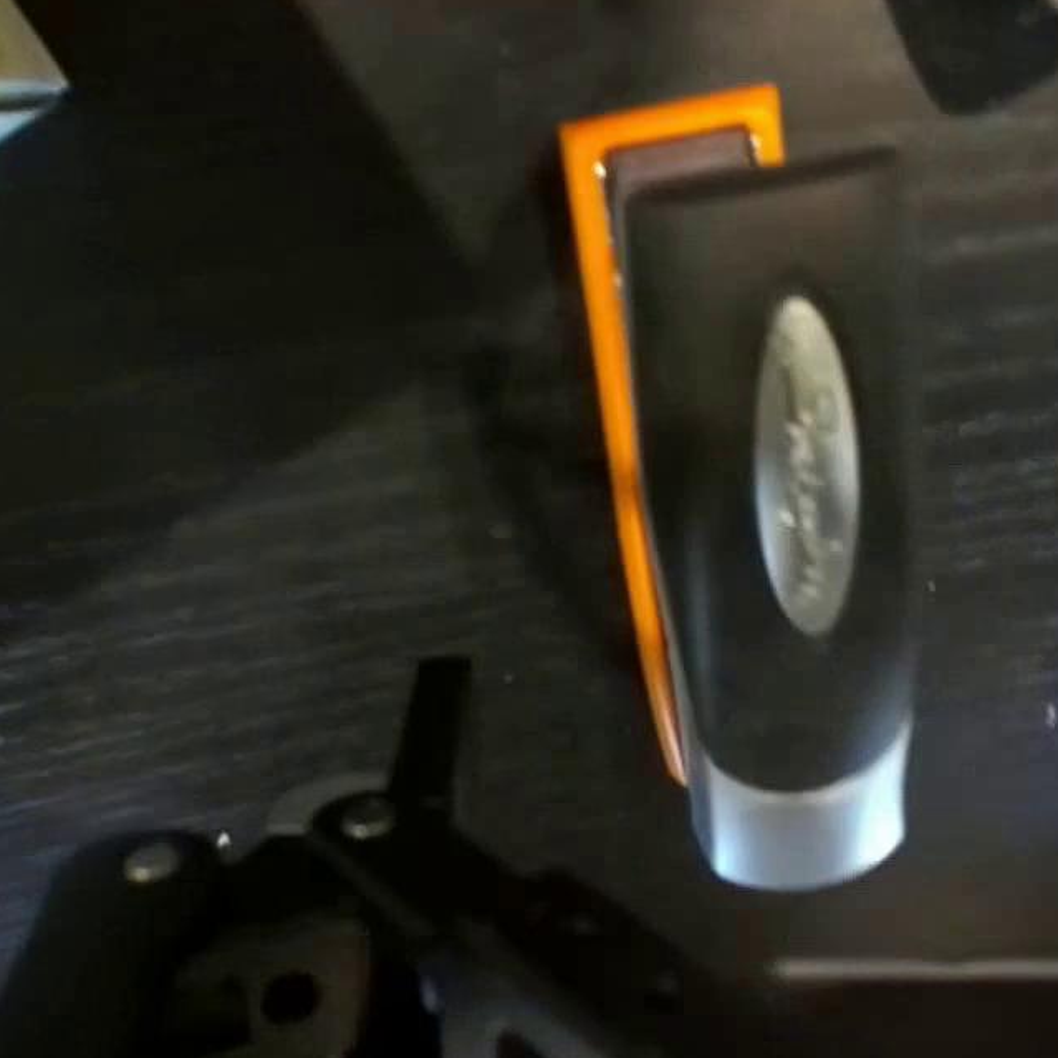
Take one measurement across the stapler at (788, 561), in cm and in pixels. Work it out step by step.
True span ≈ 12.3 cm
Edges: (720, 94), (835, 883)
Span in the image = √((835 - 720)² + (883 - 94)²) = 797 px
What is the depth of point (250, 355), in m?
0.209
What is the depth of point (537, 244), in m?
0.206
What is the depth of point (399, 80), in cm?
19.5
